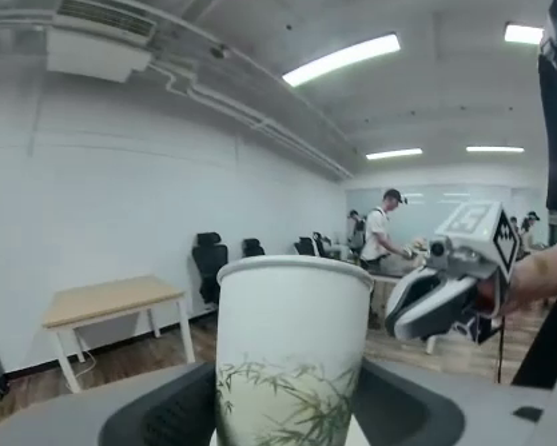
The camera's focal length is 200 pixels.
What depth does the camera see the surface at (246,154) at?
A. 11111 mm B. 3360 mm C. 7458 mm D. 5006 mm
B.
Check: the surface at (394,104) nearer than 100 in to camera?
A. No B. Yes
A.
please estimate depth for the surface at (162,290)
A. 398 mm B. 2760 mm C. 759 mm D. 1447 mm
D.
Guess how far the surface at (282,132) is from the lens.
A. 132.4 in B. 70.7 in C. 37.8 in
A.
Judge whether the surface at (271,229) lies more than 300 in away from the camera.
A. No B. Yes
A.
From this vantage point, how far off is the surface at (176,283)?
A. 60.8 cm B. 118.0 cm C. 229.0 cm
C.
